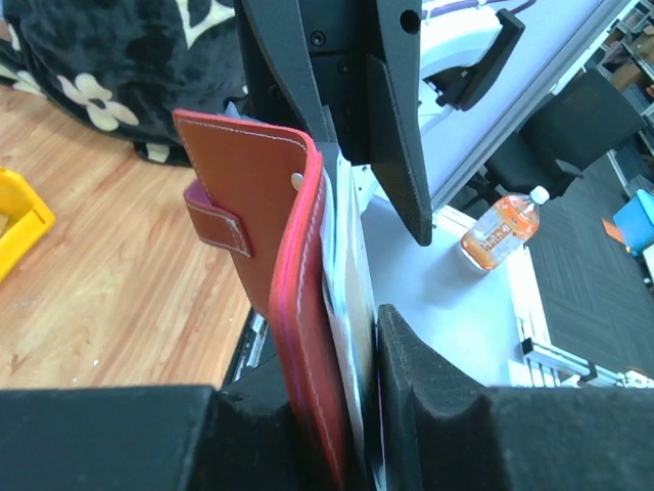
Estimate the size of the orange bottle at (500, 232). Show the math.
Physical size ≈ 20.6 cm
Edge pixels: (471, 262), (544, 189)
Size in pixels = sqrt((544 - 471)^2 + (262 - 189)^2) = 103 px
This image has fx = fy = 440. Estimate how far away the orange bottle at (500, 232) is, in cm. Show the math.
Distance from the camera = focal length * physical size / size in pixels = 440 * 20.6 / 103 = 88.0 cm
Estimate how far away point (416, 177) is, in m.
0.149
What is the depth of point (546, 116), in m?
2.617
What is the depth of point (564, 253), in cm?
309.4
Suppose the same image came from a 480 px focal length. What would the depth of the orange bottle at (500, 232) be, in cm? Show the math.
Distance from the camera = focal length * physical size / size in pixels = 480 * 20.6 / 103 = 96.0 cm
